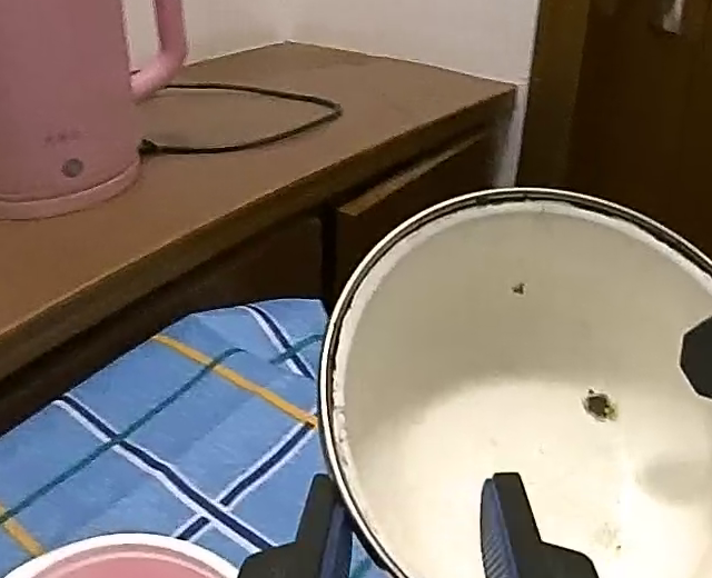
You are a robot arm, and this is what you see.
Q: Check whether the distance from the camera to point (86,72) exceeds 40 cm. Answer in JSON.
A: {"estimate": true}
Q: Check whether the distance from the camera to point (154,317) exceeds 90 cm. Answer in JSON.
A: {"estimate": false}
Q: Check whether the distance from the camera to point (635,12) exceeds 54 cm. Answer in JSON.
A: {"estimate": true}
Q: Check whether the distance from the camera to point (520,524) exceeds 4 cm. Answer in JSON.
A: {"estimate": true}
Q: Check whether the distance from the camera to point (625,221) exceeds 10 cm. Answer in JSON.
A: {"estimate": true}
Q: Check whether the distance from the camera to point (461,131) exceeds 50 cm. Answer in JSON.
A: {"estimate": true}
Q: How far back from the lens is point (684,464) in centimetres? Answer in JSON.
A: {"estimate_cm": 14.7}
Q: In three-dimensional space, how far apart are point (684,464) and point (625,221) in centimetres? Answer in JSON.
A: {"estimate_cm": 6.1}
